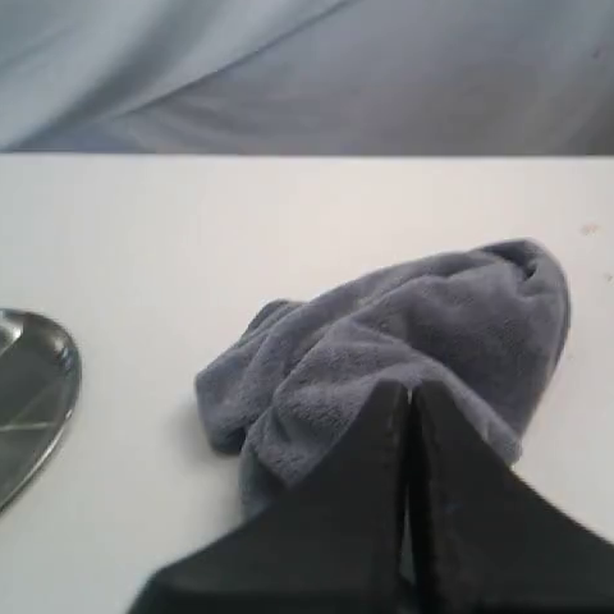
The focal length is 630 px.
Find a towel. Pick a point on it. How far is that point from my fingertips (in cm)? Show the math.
Where the fingertips would meet: pixel (409, 459), depth ≈ 12.0 cm
Towel: pixel (415, 328), depth ≈ 42.9 cm
Ahead = object depth - fingertip depth = 42.9 - 12.0 = 30.9 cm
Right of the fingertips ≈ 0.8 cm
Down from the fingertips ≈ -0.3 cm
Distance = sqrt(ahead^2 + right^2 + down^2) = sqrt(30.9^2 + 0.8^2 + (-0.3)^2) = 30.9 cm
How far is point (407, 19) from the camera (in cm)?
115.8
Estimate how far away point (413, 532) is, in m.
0.11
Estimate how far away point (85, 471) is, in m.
0.46
